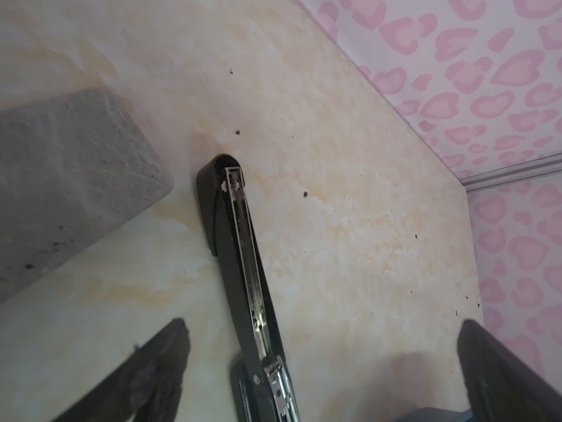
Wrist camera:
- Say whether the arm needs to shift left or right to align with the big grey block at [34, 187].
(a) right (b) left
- (b) left
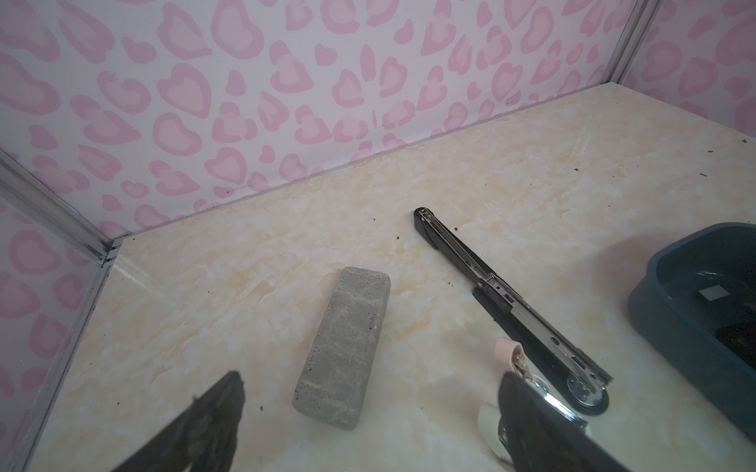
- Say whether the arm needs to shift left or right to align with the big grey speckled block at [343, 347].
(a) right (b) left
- (b) left
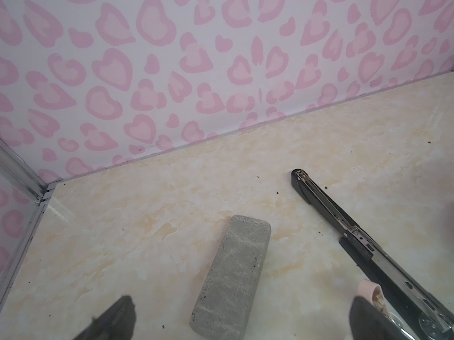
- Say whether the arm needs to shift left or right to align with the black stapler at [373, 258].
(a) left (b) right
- (b) right
